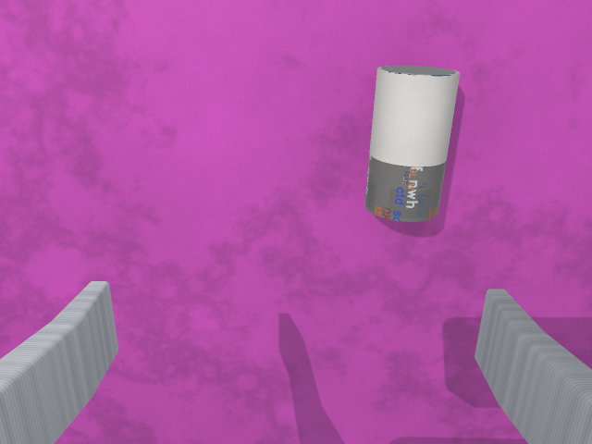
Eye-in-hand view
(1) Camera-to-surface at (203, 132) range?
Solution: 9.1 inches
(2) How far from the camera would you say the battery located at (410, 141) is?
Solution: 7.9 inches
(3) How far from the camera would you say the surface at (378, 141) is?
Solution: 8.2 inches
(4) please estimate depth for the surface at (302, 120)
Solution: 9.0 inches
